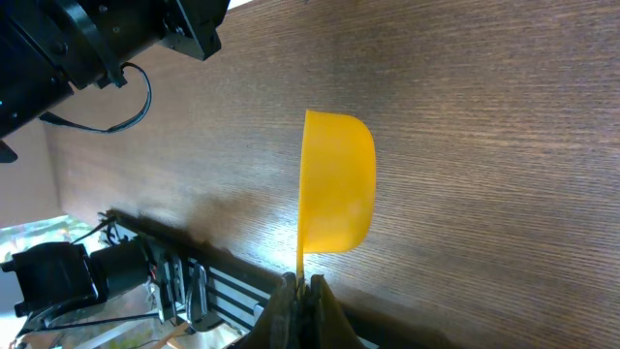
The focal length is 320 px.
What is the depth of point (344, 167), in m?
0.10
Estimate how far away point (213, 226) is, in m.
0.37
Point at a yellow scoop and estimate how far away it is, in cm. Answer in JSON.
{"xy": [339, 163], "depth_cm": 10.0}
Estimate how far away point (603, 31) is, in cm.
14.1
